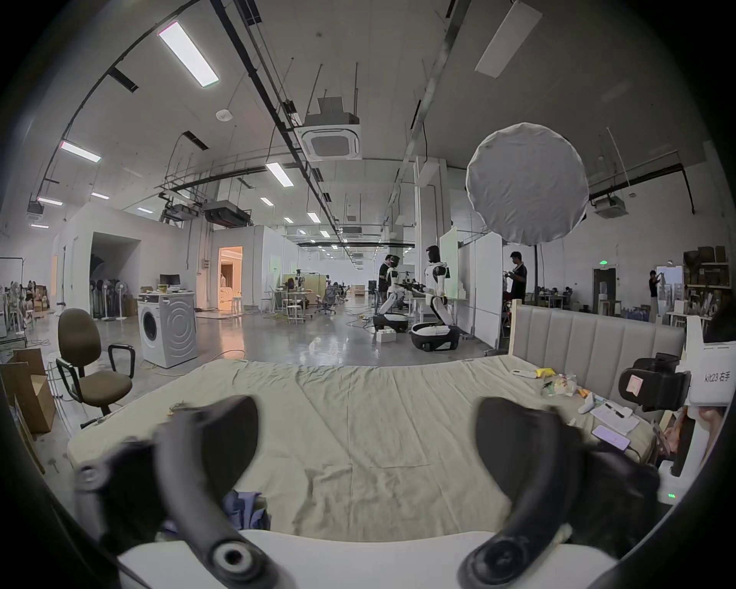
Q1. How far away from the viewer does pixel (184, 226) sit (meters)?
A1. 5.469 meters or so.

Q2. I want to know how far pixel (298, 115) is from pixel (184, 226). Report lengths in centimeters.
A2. Roughly 518.3 centimeters.

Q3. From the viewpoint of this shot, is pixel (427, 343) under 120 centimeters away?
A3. No.

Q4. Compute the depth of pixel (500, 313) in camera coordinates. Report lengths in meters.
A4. 2.702 meters, roughly.

